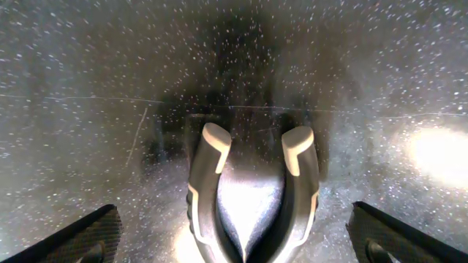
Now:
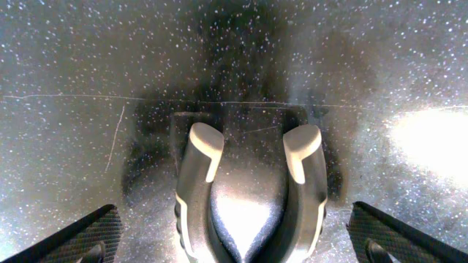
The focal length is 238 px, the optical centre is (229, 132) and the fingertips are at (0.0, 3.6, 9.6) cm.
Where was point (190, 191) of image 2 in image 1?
[201, 183]
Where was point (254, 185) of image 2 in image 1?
[255, 179]
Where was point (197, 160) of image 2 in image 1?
[208, 154]
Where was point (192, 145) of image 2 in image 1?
[204, 142]
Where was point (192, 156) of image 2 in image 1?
[204, 152]
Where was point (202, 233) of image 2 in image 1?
[210, 220]
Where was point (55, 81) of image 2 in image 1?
[89, 85]
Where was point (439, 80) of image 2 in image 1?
[412, 91]
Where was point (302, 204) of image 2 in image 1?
[297, 195]
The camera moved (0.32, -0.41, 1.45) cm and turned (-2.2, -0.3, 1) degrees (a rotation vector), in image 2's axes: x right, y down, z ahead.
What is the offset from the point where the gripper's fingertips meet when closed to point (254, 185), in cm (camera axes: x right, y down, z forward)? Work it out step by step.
In image 1: (255, 179)
Lens distortion: small
Corrected for the turn = (255, 179) rotated by (2.2, 0.3, -1) degrees = (257, 169)
Disparity in y = 169 - 185 = -16 px
Pixels from centre = 169 - 132 = 37 px
Depth = (focal length · move down - pixels from centre · move ahead) / disparity = (238 · (-0.41) - 37 · 1.45) / (-16) = (-97.58 - 53.65) / (-16) = -151.23 / (-16) = 9.5 cm
Right of the camera = (x - centre x) · depth / focal length = (254 - 229) · 9.5 / 238 = 1.0 cm
Down from the camera = (y - centre y) · depth / focal length = (185 - 132) · 9.5 / 238 = 2.1 cm
Offset = (right, down, depth) - fingertips = (1.0, 2.1, 9.5) - (0.0, 3.6, 9.6) = (1.0, -1.5, -0.1) cm
Between the fingers? maybe
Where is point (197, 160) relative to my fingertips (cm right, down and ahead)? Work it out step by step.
In image 1: (208, 154)
Lens distortion: small
Corrected for the turn = (208, 154) rotated by (2.2, 0.3, -1) degrees = (210, 145)
Disparity in y = 145 - 160 = -15 px
Pixels from centre = 145 - 132 = 13 px
Depth = (focal length · move down - pixels from centre · move ahead) / disparity = (238 · (-0.41) - 13 · 1.45) / (-15) = (-97.58 - 18.85) / (-15) = -116.43 / (-15) = 7.8 cm
Right of the camera = (x - centre x) · depth / focal length = (197 - 229) · 7.8 / 238 = -1.0 cm
Down from the camera = (y - centre y) · depth / focal length = (160 - 132) · 7.8 / 238 = 0.9 cm
Offset = (right, down, depth) - fingertips = (-1.0, 0.9, 7.8) - (0.0, 3.6, 9.6) = (-1.0, -2.7, -1.8) cm
Between the fingers? no
